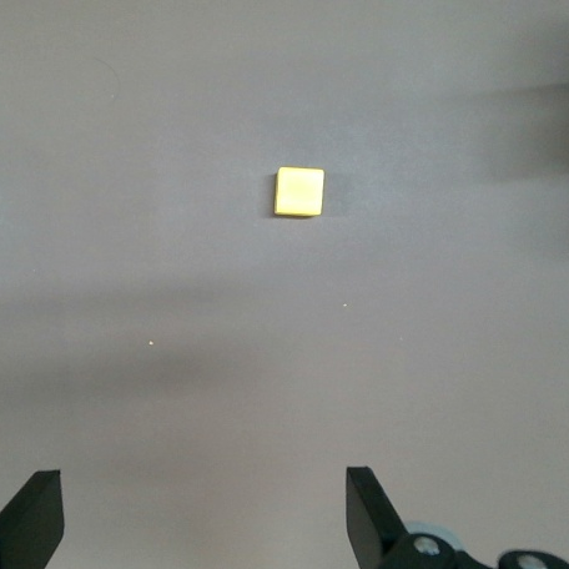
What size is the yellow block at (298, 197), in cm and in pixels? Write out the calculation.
True size ~ 5.1 cm
Edges: (297, 215), (301, 167)
Apparent size = sqrt((301 - 297)**2 + (215 - 167)**2) = 48 px
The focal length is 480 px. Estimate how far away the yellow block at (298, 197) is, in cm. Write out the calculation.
Depth = focal length * true size / apparent size = 480 * 5.1 / 48 = 51.0 cm
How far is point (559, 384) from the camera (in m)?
0.597
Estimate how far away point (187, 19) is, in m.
0.549
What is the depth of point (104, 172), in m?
0.580
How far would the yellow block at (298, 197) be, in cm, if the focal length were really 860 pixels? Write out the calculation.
Depth = focal length * true size / apparent size = 860 * 5.1 / 48 = 91.4 cm
